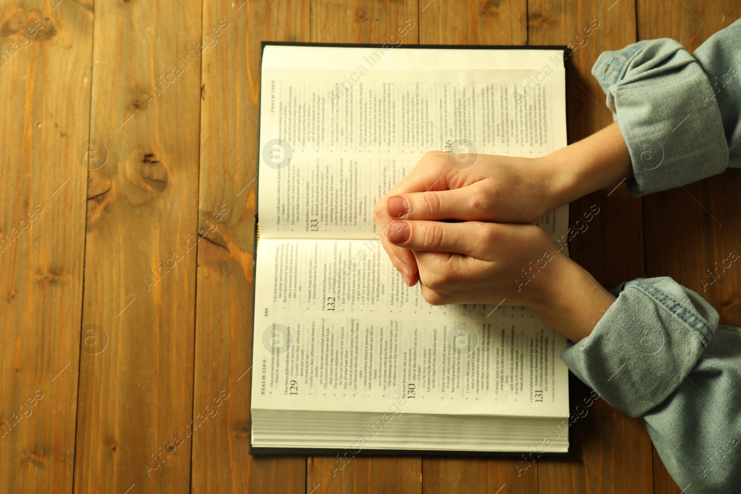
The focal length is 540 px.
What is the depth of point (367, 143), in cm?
37.9
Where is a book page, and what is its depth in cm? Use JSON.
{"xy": [390, 341], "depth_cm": 37.0}
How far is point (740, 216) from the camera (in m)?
0.385
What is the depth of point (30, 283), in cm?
38.6
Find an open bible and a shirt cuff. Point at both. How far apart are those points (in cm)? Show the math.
Open bible: at (348, 280), depth ≈ 37.1 cm
Shirt cuff: at (663, 114), depth ≈ 34.3 cm
Offset across the image ≈ 22.6 cm
Depth offset = 37.1 - 34.3 = 2.8 cm
Total distance = sqrt(offset across the image^2 + depth offset^2) = sqrt(22.6^2 + 2.8^2) = 22.8 cm
